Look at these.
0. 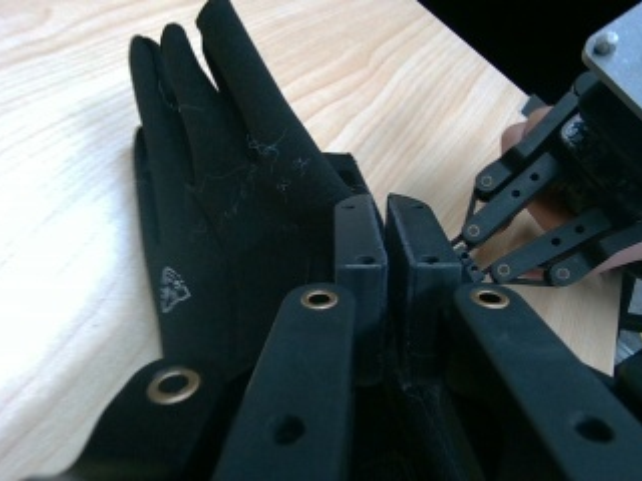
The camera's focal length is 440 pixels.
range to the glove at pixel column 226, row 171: 0.180 metres
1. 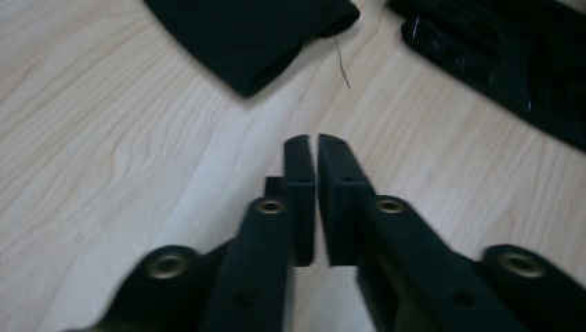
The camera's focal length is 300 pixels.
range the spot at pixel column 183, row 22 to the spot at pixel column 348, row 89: 0.095 metres
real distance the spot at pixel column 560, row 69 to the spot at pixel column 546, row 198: 0.076 metres
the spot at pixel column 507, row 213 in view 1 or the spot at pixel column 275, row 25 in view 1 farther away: The spot at pixel column 275, row 25 in view 1
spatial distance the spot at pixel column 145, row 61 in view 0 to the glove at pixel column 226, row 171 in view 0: 0.068 metres
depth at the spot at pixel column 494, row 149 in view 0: 0.323 metres
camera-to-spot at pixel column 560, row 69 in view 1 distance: 0.164 metres
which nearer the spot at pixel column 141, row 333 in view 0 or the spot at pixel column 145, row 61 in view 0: The spot at pixel column 141, row 333 in view 0
